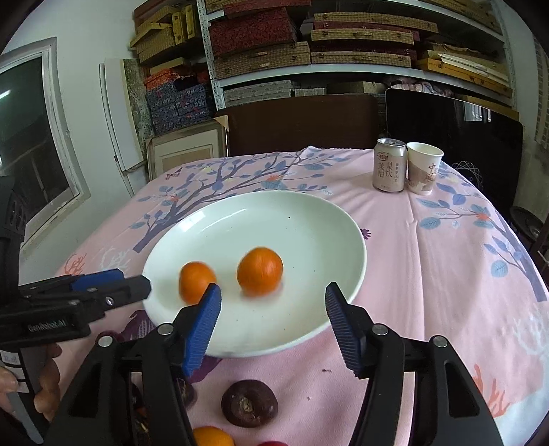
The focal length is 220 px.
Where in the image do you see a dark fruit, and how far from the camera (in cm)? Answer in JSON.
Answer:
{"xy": [249, 403], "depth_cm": 11.5}

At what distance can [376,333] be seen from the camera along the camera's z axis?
2.77 inches

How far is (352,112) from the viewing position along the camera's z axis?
3.157 ft

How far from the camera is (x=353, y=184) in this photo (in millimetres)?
398

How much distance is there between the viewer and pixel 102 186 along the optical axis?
3.456 feet

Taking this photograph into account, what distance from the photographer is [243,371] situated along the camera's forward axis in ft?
0.500

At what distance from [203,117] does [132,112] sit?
55.0 centimetres

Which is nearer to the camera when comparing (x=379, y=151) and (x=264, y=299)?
(x=264, y=299)

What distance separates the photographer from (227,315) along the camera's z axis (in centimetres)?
19.7

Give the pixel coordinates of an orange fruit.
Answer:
[213,440]

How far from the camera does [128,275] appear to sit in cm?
27.3

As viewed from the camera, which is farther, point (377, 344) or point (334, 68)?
point (334, 68)

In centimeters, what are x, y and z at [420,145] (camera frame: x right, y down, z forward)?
(27.9, -15.2, 33.2)

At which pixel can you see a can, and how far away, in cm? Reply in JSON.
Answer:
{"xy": [389, 165], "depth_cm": 33.2}

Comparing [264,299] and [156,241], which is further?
[156,241]

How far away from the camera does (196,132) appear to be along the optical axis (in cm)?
117.9

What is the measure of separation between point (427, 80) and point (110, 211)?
6.772 feet

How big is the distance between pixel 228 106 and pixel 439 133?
1.173 m

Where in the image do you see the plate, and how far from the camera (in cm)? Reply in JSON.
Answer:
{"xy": [308, 217], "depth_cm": 29.9}

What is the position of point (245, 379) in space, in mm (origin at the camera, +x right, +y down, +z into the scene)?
(-24, 129, 146)

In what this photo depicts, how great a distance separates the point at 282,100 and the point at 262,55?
28.4cm
